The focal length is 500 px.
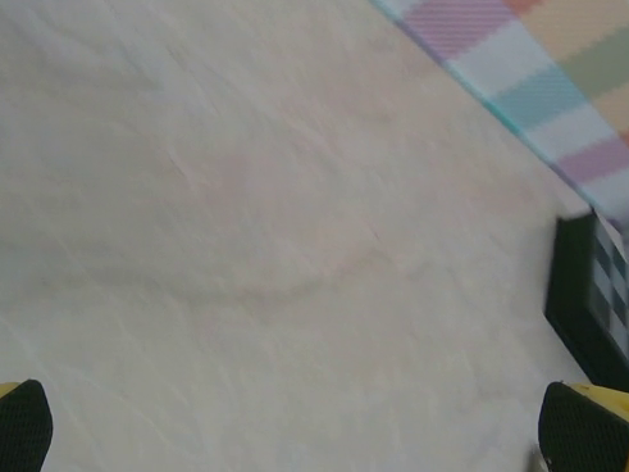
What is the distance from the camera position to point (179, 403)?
0.772 feet

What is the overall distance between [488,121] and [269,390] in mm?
465

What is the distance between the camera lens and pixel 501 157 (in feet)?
1.976

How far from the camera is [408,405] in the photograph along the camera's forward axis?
1.138 feet

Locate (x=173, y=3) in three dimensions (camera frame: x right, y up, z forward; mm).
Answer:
(-90, 149, 312)

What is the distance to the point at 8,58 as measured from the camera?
0.226m

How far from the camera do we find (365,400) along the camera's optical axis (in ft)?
1.053

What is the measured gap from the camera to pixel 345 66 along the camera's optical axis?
1.403 feet

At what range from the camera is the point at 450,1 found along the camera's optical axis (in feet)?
1.720

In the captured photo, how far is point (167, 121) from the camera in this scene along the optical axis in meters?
0.280

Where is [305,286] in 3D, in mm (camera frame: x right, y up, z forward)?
(-6, -31, 315)

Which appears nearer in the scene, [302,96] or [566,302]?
[302,96]

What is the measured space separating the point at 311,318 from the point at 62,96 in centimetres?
18.5

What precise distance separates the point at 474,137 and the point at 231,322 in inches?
15.86

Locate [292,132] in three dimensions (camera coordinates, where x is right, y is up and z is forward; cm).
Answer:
(-1.6, 7.3, 35.2)

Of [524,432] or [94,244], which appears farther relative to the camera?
[524,432]

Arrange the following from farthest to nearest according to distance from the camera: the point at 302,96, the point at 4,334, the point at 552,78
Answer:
the point at 552,78
the point at 302,96
the point at 4,334

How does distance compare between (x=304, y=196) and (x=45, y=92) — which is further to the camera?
(x=304, y=196)

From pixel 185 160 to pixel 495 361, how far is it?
1.049 feet

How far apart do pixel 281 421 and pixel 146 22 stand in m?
0.242

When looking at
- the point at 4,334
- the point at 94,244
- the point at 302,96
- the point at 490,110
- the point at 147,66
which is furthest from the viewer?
the point at 490,110

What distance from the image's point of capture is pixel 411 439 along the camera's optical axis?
1.116 feet

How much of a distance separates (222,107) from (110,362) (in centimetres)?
16.9
